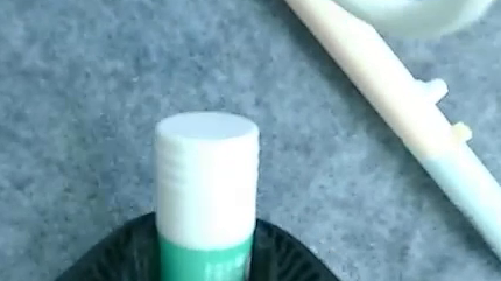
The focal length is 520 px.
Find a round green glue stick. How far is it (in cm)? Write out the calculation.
Location: (206, 160)
Edge pixels: (161, 261), (248, 261)
Size in the image = 248 − 161 = 87 px
Physical size ≈ 1.9 cm
Distance = focal length × physical size / size in the image = 520 × 1.9 / 87 = 11.4 cm
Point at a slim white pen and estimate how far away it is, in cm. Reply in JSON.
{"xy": [392, 102], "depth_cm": 13.1}
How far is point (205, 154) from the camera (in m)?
0.103
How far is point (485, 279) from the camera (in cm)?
14.9
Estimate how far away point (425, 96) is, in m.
0.131
